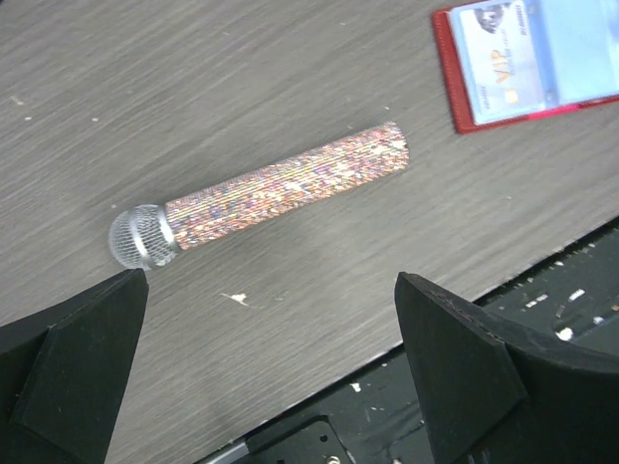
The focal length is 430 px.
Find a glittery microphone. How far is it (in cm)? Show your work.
Position in the image: (155, 230)
Edge pixels: (112, 249), (407, 149)
Apparent span = √((407 − 112)² + (249 − 149)²) = 311 px
True span ≈ 22.7 cm
Distance = focal length × true span / apparent span = 430 × 22.7 / 311 = 31.4 cm
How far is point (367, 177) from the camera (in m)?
0.323
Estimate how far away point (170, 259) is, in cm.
32.2
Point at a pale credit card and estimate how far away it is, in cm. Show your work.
Position in the image: (505, 86)
Edge pixels: (462, 67), (536, 51)
Apparent span = √((536 − 462)² + (67 − 51)²) = 76 px
True span ≈ 6.1 cm
Distance = focal length × true span / apparent span = 430 × 6.1 / 76 = 34.5 cm
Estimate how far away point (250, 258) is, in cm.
35.4
